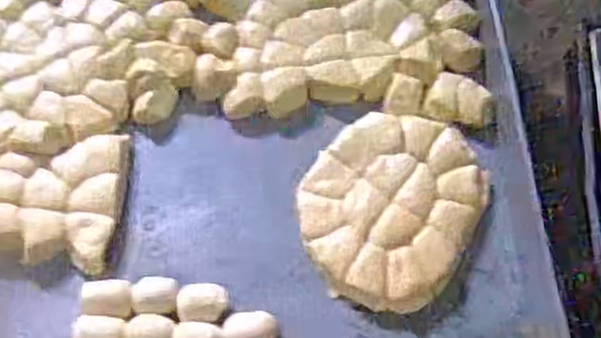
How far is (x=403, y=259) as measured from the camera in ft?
1.940

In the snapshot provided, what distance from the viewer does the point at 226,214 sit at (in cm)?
63.3

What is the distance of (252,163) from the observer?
65.1cm

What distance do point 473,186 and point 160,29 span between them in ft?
1.038

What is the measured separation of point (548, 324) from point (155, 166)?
0.354 metres

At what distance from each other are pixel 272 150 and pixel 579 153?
27.6cm

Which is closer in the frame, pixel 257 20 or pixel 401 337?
pixel 401 337

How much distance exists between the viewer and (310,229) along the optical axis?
60.7 centimetres

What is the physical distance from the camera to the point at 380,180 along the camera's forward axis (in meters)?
0.620

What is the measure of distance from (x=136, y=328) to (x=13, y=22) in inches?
12.50

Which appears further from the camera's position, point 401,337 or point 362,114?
point 362,114

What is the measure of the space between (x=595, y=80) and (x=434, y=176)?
7.53 inches

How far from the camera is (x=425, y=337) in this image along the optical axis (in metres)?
0.591

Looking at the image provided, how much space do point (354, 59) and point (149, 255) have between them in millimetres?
258

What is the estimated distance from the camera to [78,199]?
1.954 feet

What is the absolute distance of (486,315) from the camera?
0.600 metres

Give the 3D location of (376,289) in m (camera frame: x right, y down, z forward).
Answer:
(0.060, 0.096, 0.580)

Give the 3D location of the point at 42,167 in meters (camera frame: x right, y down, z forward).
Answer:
(-0.221, -0.001, 0.607)

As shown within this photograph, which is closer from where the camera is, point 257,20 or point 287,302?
point 287,302

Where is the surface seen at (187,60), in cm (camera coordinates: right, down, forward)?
(-10.5, -10.1, 66.1)

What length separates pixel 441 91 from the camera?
65.8cm
